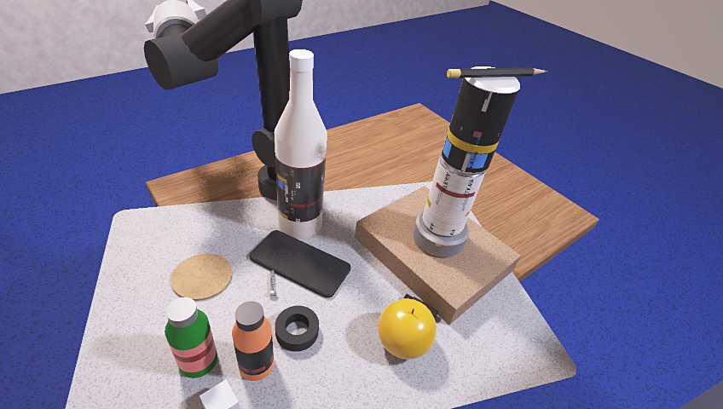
**Question:** Determine the additional camera distance of the phone located at (301, 263) over the can located at (478, 122).
**Answer:** About 152 millimetres

**Question:** How far from the camera would you say the bottle located at (190, 338) is?
**Answer:** About 437 millimetres

**Question:** camera to pixel (40, 168) distance pls
**Answer:** About 1836 millimetres

**Question:** Do you think pixel (442, 112) or pixel (108, 273) is closer to the camera?
**Answer:** Pixel (108, 273)

**Question:** Of the two, pixel (304, 74) and pixel (419, 290), which is closest to the camera?
**Answer:** Pixel (304, 74)

**Question:** From the camera's viewpoint, is pixel (286, 233) closer in than pixel (603, 175)?
**Answer:** Yes

**Question:** how far the phone located at (301, 263) from the bottle located at (190, 338)
**Answer:** About 218 millimetres

